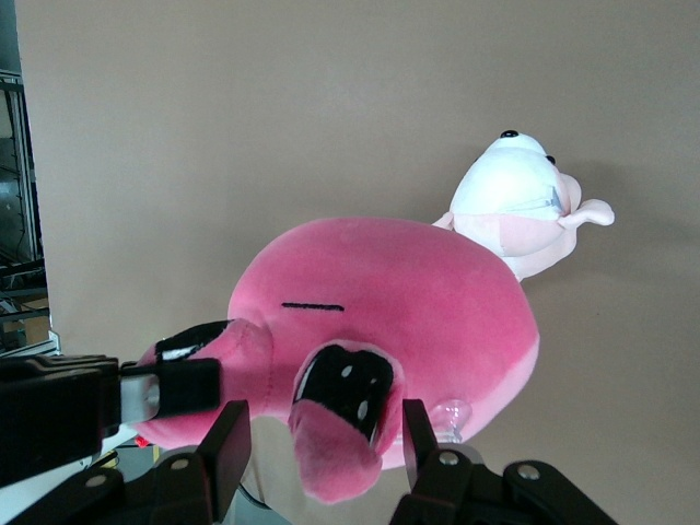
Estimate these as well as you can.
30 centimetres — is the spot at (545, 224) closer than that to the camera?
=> No
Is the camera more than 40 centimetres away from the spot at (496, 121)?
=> Yes
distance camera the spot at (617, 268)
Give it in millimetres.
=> 467
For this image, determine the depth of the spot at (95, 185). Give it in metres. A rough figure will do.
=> 1.02
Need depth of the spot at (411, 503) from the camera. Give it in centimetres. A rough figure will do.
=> 9
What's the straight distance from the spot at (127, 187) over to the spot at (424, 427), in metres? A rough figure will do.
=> 0.99
